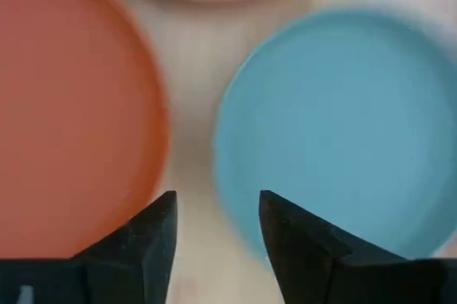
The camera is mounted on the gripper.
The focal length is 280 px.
Prompt: With pixel columns counted from the left edge, is the centre column minus the pale blue plate seen at (342,127)'s column negative or positive?
Response: Negative

Prompt: Would a gripper starting at the left edge of the image have more or less risk of hitting the pale blue plate seen at (342,127) than one at the right edge?
Response: Less

